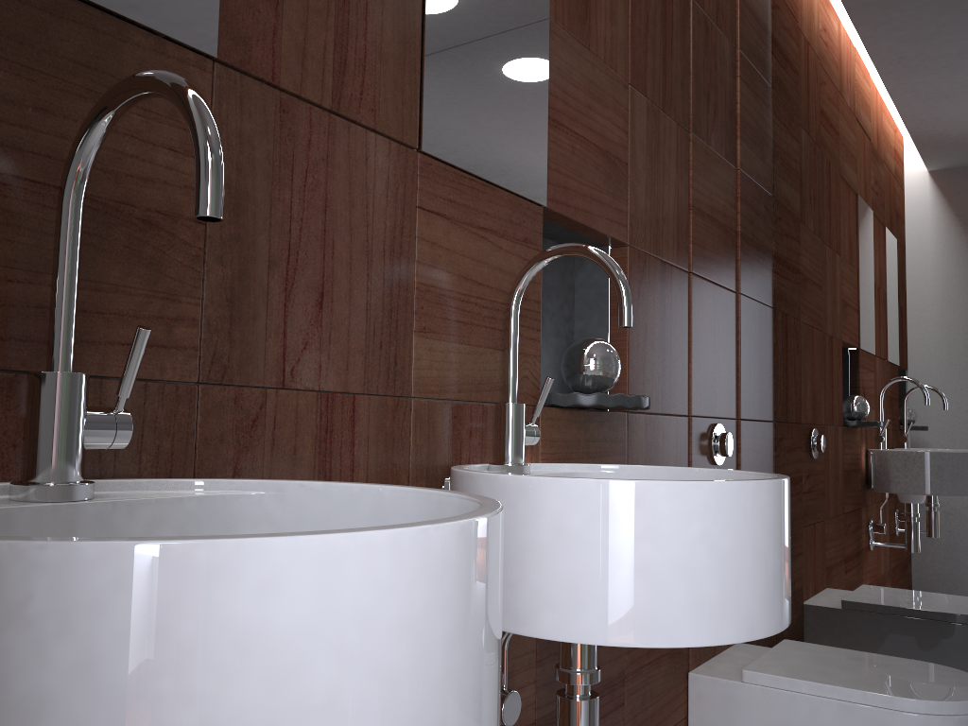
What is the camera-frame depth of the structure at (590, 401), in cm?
144.1
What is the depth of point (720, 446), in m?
1.927
